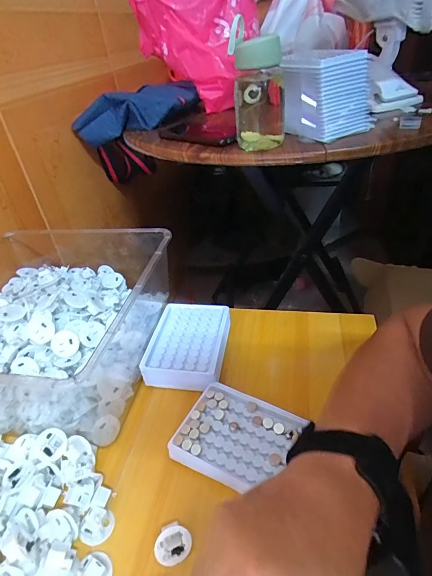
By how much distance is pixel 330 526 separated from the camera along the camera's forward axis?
18.7 centimetres

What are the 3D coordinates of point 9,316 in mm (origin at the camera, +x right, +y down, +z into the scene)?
(-263, 36, 447)

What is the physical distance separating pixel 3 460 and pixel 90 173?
0.625 m

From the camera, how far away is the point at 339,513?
0.194 m

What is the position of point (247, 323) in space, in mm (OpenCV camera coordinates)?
(49, 56, 547)

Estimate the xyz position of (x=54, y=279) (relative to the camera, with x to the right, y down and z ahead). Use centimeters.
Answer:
(-24.3, -1.3, 52.9)

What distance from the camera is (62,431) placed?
0.389 m

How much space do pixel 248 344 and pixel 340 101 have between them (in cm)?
41.9

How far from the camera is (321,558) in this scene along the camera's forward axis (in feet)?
0.566

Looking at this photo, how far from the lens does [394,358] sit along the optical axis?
0.310m

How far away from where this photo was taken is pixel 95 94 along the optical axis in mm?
781

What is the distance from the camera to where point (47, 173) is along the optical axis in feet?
2.215

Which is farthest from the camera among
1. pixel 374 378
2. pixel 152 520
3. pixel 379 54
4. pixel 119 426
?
pixel 379 54

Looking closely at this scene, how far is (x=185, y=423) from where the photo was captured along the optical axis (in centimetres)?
39.5

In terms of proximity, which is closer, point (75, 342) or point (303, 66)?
point (75, 342)

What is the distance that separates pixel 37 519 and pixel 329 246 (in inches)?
60.00

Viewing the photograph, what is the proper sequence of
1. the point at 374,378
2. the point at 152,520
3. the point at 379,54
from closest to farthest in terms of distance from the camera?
the point at 374,378, the point at 152,520, the point at 379,54

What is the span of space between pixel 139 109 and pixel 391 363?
637 millimetres

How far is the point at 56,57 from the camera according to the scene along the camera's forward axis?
663 millimetres

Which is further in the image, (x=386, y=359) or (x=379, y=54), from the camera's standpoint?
(x=379, y=54)

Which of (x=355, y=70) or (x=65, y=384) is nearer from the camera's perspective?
(x=65, y=384)

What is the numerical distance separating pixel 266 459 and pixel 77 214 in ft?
2.079

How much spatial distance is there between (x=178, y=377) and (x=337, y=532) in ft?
0.926
